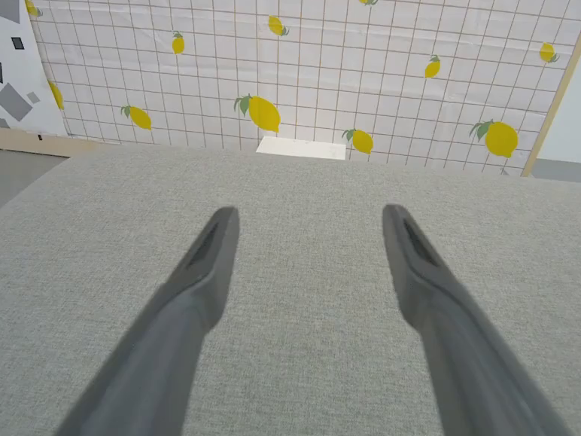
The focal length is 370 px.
Q: Kindly provide the distance between the surface at (251, 7) and the lemon-patterned grid wall near (306, 47). Answer in inches.
A: 5.7 inches
Q: Given 14 inches, is the surface at (130, 74) nearer the camera than that? Yes or no?
A: No
Q: closest to cam between the surface at (29, 199) and the lemon-patterned grid wall near (306, 47)?
A: The surface at (29, 199)
Q: From this vantage point, how far off is the surface at (390, 34) in inches?
A: 29.9 inches
Q: am i right that the surface at (427, 14) is further from camera than the surface at (494, 431)
Yes or no?
A: Yes
Q: what depth is the surface at (305, 98) at
Answer in inches.
A: 34.3 inches
Q: What's the straight distance from the surface at (29, 199) over to the surface at (494, 431) in inches?
A: 17.0 inches
Q: Depth reading at the surface at (251, 7) in inches?
A: 30.1 inches
